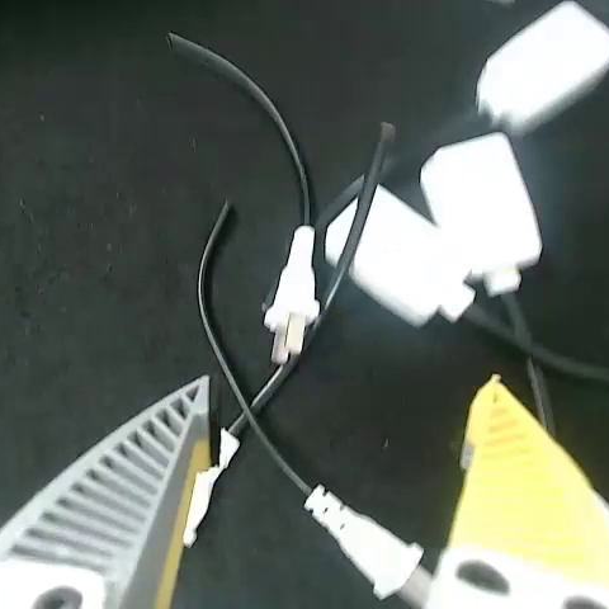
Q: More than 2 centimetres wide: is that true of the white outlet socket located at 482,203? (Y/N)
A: Y
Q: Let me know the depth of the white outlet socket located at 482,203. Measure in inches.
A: Measured from the camera, the white outlet socket located at 482,203 is 8.5 inches away.
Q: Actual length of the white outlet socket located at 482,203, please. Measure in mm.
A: A ruler laid along the white outlet socket located at 482,203 would read about 59 millimetres.
